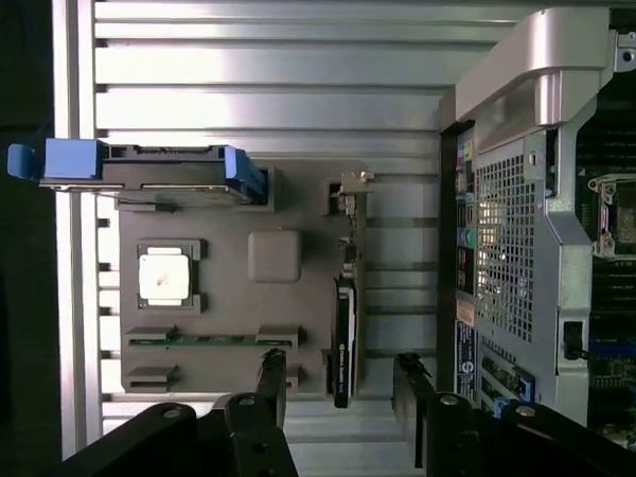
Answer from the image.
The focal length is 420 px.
Check which of the point at x=268, y=138 and the point at x=43, y=6 is farther from the camera. The point at x=43, y=6
Check which of the point at x=500, y=10 and the point at x=515, y=199 is farther from the camera. The point at x=500, y=10
Check which of the point at x=12, y=239 and the point at x=353, y=31 is farther from the camera. The point at x=12, y=239
Let me know the depth of the point at x=233, y=230. Measure in centimetres. 36.9 cm
How far does the point at x=515, y=199 sit from the point at x=43, y=6 in centimetres? 145.9 cm
